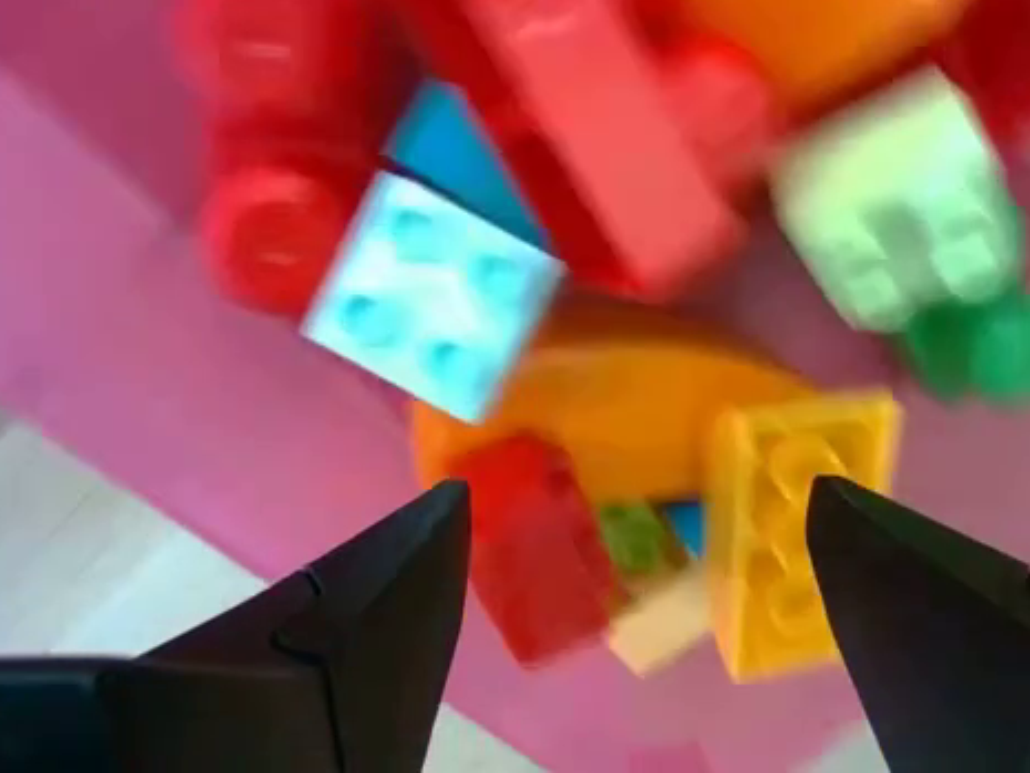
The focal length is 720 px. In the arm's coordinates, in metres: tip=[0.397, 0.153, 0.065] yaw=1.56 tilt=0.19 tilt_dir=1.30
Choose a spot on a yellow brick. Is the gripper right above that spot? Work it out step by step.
Yellow brick: pixel (787, 441)
Going straight down, the gripper lands at: (592, 394)
Error right in the image ~ 0.035 m
Error up in the image ~ -0.006 m
Image right, in the arm's axes = (cos(yaw), sin(yaw)) = (cos(1.56), sin(1.56)) = (0.011, 1.000)
Image up, in the arm's axes = (-sin(yaw), cos(yaw)) = (-1.000, 0.011)
Move = error right * image right + error up * image up = 0.035 * (0.011, 1.000) + (-0.006) * (-1.000, 0.011) = (0.006, 0.035) m
Target = tip + move = (0.397, 0.153) + (0.006, 0.035) = (0.403, 0.188) m
Length of the move = sqrt(0.006**2 + 0.035**2) = 0.036 m
Lined up (within 0.02 m)? 0.036 >= 0.02, so no
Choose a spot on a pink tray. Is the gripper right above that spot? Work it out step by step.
Pink tray: pixel (34, 275)
Going straight down, the gripper lands at: (592, 394)
Error right in the image ~ -0.116 m
Error up in the image ~ 0.022 m
Image right, in the arm's axes = (cos(yaw), sin(yaw)) = (cos(1.56), sin(1.56)) = (0.011, 1.000)
Image up, in the arm's axes = (-sin(yaw), cos(yaw)) = (-1.000, 0.011)
Move = error right * image right + error up * image up = -0.116 * (0.011, 1.000) + 0.022 * (-1.000, 0.011) = (-0.023, -0.116) m
Target = tip + move = (0.397, 0.153) + (-0.023, -0.116) = (0.374, 0.037) m
Length of the move = sqrt((-0.023)**2 + (-0.116)**2) = 0.118 m
Lined up (within 0.02 m)? 0.118 >= 0.02, so no
